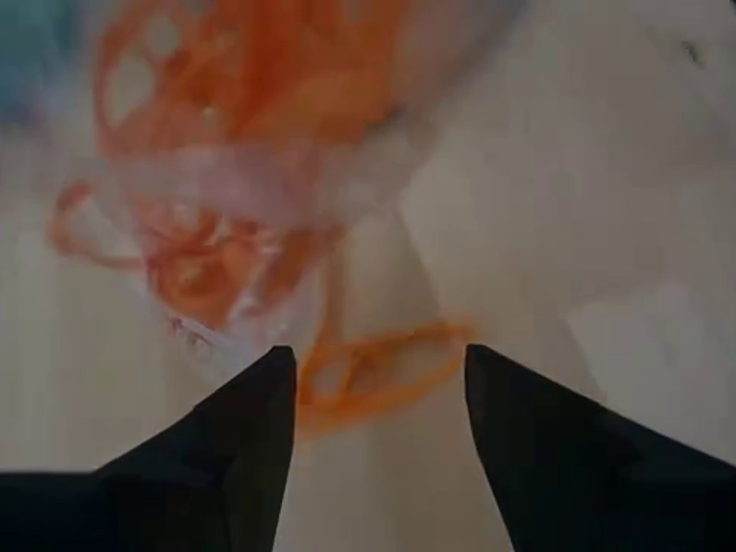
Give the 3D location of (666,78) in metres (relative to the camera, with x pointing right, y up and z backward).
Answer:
(0.127, 0.084, -0.218)

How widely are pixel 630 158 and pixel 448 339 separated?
106 mm

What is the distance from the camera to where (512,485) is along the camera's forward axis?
0.085 metres

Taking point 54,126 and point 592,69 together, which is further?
point 54,126

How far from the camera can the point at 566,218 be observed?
20.8 cm

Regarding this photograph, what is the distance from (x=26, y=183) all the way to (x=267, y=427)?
305mm

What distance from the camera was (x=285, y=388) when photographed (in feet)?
0.294

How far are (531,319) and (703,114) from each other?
0.365 ft

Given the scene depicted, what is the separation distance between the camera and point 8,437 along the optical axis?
0.237 metres

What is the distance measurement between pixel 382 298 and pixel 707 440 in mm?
125

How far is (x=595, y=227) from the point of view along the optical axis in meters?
0.204

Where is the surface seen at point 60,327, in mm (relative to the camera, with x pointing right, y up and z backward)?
(-163, -27, -252)

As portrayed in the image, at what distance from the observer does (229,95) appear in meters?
0.269

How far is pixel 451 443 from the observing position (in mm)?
189

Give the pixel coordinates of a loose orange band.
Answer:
(373, 364)

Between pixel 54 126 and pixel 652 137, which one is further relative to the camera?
pixel 54 126

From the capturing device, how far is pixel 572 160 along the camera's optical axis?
0.216 meters

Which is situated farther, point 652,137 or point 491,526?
point 652,137
